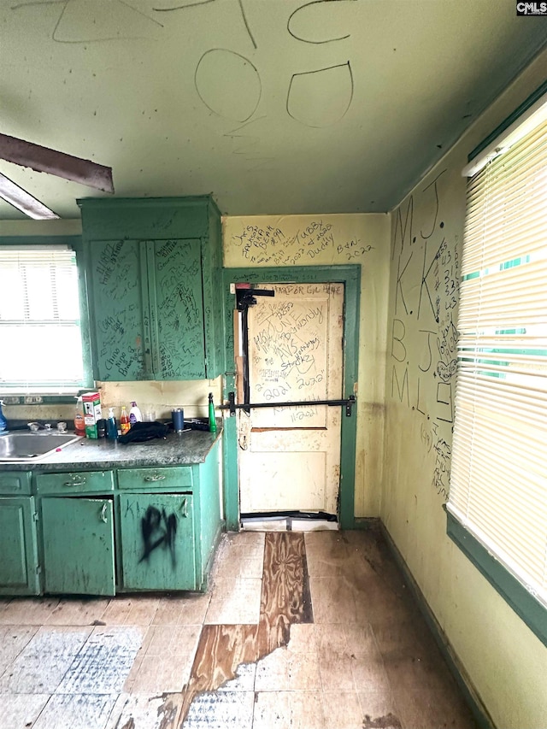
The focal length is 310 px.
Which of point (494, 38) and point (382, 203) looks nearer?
point (494, 38)

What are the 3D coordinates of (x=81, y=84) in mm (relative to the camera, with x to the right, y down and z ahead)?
(-679, -992, 1089)

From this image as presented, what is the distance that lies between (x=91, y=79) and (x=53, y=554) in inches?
91.7

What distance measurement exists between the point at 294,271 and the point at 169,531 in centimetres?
191

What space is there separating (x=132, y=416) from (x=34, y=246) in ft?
4.83

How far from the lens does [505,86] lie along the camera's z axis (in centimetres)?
110

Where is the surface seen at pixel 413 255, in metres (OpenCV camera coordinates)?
(0.87, -0.68, 1.92)

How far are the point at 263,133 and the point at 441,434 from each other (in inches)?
65.1

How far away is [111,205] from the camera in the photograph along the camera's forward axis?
200 centimetres

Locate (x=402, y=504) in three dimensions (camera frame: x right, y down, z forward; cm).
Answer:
(86, 94, 206)

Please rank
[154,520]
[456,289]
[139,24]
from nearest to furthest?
[139,24]
[456,289]
[154,520]

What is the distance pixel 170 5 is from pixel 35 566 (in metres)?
2.62

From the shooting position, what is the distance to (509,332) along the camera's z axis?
1088 millimetres

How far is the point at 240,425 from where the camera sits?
2.47 m

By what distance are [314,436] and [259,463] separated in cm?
50

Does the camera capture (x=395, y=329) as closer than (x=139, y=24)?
No

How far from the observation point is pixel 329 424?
8.06ft

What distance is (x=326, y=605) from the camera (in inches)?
70.5

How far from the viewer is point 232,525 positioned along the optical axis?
8.18ft

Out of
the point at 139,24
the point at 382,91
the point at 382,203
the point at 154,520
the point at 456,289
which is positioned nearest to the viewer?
the point at 139,24

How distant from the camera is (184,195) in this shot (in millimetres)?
1977

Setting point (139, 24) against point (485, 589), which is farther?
point (485, 589)

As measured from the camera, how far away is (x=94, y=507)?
5.86 ft
